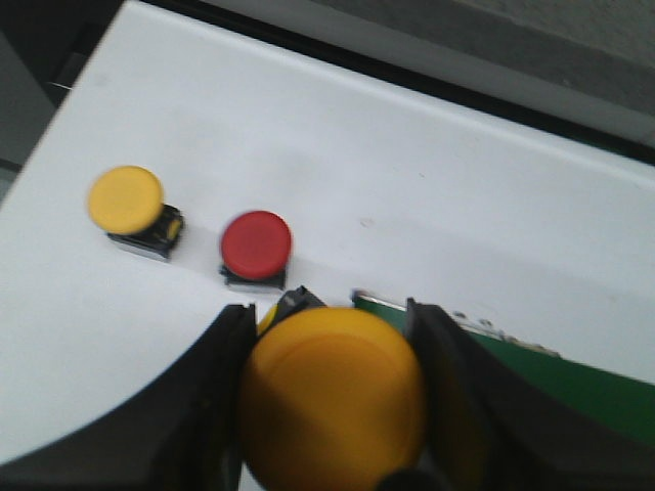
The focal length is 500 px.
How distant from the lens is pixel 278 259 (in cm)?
26.0

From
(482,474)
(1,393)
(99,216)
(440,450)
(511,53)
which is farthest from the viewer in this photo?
(511,53)

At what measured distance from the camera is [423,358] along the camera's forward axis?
9.7 centimetres

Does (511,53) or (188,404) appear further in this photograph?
(511,53)

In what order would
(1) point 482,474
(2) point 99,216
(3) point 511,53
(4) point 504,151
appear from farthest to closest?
(4) point 504,151 → (3) point 511,53 → (2) point 99,216 → (1) point 482,474

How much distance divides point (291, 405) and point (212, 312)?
9.41 inches

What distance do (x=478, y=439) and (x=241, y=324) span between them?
4.9 centimetres

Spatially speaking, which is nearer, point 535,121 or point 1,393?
point 1,393

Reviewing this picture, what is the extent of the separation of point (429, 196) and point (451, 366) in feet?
0.945

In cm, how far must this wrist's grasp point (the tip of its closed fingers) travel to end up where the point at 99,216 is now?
18.5

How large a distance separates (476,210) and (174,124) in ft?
0.735

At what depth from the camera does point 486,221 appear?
1.185 feet

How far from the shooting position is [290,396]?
92 millimetres

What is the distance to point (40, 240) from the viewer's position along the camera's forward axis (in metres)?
0.322

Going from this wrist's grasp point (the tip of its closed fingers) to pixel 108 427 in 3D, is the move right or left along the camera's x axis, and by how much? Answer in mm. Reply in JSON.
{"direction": "left", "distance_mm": 27}

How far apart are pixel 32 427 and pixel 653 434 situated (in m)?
0.335

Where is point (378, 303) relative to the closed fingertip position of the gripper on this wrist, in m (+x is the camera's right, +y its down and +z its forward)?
(0.026, 0.008, 0.147)

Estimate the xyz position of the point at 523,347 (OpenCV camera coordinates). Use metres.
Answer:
(0.102, 0.064, 0.264)

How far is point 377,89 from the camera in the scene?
38.7cm

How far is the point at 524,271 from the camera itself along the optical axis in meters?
0.352

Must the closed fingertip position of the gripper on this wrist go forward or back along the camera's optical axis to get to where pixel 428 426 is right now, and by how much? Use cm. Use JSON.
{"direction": "back", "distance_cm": 2.1}

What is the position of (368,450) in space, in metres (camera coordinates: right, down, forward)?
(0.007, 0.040, 0.089)

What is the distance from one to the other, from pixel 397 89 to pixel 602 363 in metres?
0.240

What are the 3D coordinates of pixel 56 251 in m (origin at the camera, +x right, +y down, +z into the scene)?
(-0.171, 0.017, 0.321)

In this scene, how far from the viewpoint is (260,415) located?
0.091m

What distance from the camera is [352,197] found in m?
0.356
